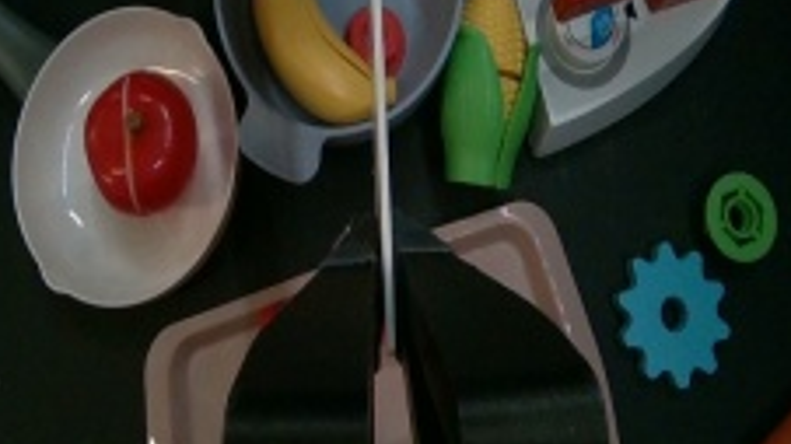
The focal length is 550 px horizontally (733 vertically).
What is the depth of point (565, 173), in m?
0.30
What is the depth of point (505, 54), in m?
0.27
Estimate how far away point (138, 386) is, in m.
0.29
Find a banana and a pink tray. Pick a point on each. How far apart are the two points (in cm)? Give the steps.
Banana: at (313, 61), depth: about 28.6 cm
Pink tray: at (194, 365), depth: about 29.4 cm
Difference in the image plane: about 13.7 cm
Depth difference = 29.4 - 28.6 = 0.8 cm
Straight-line distance = sqrt(difference in the image plane^2 + depth difference^2) = sqrt(13.7^2 + 0.8^2) = 13.7 cm
